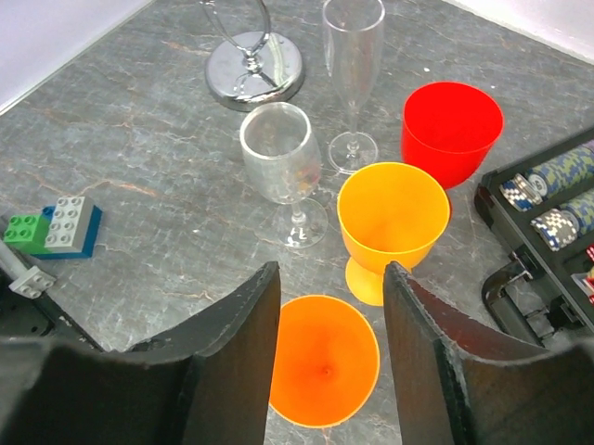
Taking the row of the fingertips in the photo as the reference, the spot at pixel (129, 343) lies below it.
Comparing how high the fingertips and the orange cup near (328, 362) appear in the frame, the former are higher.
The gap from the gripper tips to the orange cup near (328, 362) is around 23.5 cm.
